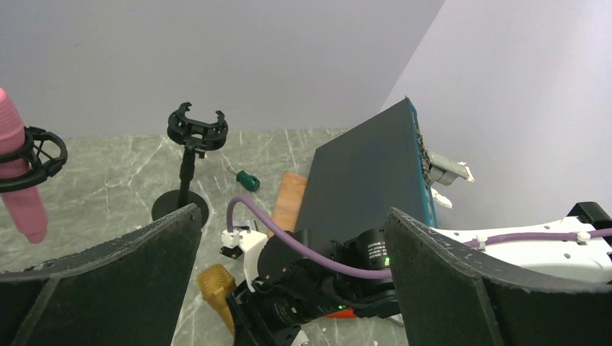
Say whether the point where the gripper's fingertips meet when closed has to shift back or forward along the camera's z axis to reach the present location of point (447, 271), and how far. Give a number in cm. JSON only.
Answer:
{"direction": "back", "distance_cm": 6.7}

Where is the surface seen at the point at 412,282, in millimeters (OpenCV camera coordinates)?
(38, 38, 109)

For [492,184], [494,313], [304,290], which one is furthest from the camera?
[492,184]

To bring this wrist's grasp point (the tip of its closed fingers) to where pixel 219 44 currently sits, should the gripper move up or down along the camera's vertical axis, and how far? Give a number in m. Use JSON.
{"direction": "up", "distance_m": 0.309}

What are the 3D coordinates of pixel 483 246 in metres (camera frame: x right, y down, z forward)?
(0.180, 0.072, 0.311)

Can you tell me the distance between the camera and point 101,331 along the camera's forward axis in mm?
77

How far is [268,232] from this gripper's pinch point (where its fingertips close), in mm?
545

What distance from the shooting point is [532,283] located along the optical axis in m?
0.060

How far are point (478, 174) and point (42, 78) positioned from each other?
1.030 m

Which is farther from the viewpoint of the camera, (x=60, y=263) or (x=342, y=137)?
(x=342, y=137)

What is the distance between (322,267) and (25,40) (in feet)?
2.096

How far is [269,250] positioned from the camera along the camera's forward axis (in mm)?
326

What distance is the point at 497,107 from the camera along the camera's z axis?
796mm

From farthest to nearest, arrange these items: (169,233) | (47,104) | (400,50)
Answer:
(400,50), (47,104), (169,233)

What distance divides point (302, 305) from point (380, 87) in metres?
0.857

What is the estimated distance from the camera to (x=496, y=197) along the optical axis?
32.32 inches

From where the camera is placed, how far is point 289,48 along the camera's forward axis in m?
0.780

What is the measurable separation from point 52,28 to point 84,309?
2.208 ft

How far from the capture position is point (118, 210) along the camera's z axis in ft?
1.976

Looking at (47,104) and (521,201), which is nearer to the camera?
(47,104)

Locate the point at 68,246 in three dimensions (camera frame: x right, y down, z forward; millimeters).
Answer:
(-402, 122, 524)

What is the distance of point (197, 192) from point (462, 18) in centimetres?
83.5

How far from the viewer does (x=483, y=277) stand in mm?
68

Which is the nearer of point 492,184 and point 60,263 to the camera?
point 60,263

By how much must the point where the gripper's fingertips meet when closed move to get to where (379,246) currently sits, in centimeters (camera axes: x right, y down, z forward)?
(8.4, 5.7, 17.3)

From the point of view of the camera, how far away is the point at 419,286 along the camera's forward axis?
4.04 inches

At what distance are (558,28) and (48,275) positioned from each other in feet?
3.051
